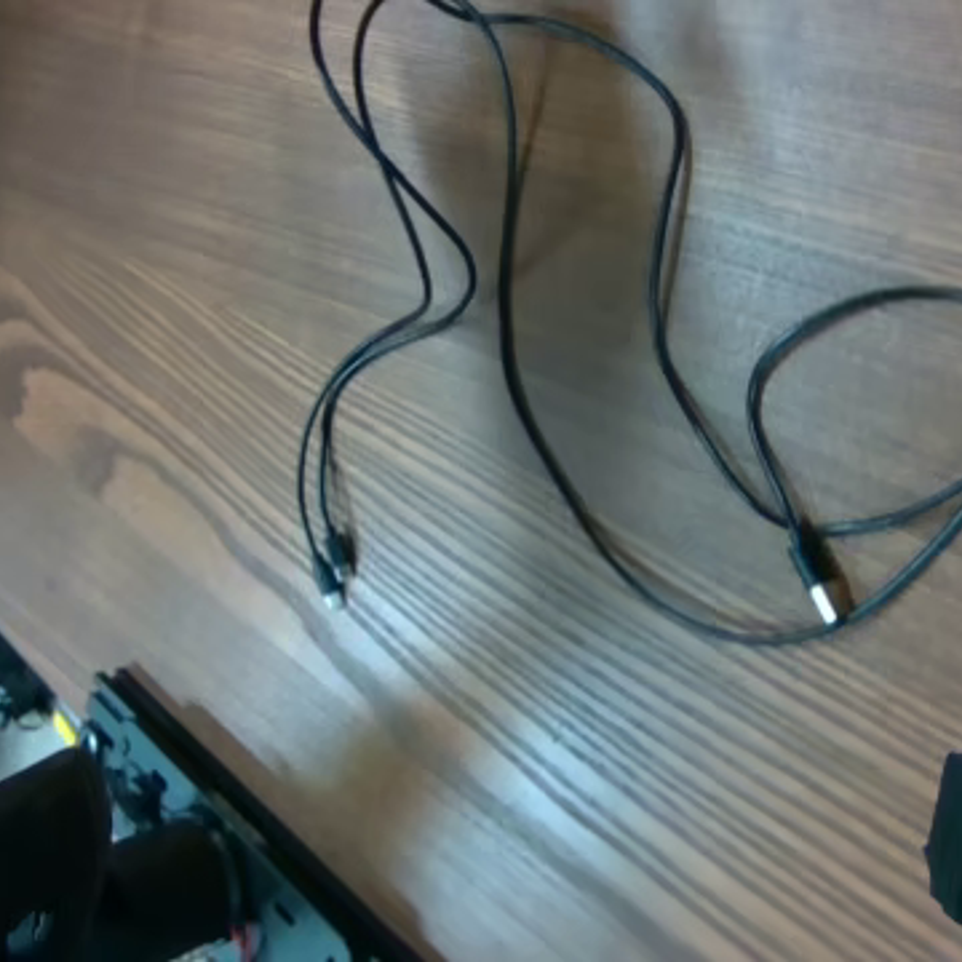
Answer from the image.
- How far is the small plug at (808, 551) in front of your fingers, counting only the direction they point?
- 18.7 cm
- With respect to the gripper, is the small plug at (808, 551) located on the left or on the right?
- right
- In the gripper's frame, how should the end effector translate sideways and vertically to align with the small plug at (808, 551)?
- right by 9.1 cm; down by 7.4 cm
